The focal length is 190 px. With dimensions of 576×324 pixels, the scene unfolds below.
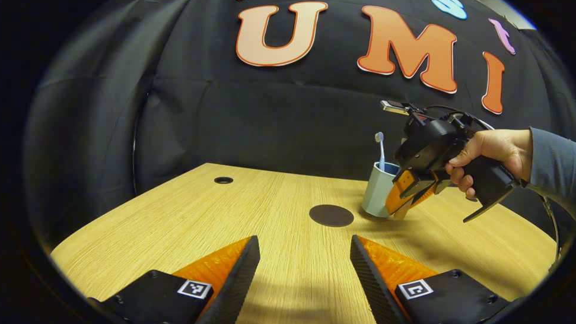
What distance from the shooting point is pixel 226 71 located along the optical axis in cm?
58.0

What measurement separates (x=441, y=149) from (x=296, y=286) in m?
0.273

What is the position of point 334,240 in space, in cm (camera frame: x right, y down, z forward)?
(7.9, 15.5, 29.6)

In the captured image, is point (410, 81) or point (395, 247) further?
point (410, 81)

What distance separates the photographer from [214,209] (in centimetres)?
36.8

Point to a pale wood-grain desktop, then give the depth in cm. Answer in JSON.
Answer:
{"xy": [282, 207], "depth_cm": 41.0}

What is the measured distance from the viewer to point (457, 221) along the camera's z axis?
12.90 inches

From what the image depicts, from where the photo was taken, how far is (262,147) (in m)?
0.641

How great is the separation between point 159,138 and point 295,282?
0.605 m

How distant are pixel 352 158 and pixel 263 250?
46.3cm

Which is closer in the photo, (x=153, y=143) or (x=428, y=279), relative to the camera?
(x=428, y=279)

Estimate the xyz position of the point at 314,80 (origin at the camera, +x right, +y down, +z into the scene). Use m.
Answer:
(0.077, -0.294, 0.547)

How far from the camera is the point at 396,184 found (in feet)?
0.886

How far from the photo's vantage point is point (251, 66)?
56.4 centimetres

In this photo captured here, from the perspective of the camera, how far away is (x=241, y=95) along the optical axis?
0.597 meters

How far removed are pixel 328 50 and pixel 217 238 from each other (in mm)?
637

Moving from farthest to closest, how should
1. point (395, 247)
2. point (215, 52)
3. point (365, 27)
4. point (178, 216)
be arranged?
point (215, 52), point (365, 27), point (178, 216), point (395, 247)

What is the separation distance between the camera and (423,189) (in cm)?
25.3
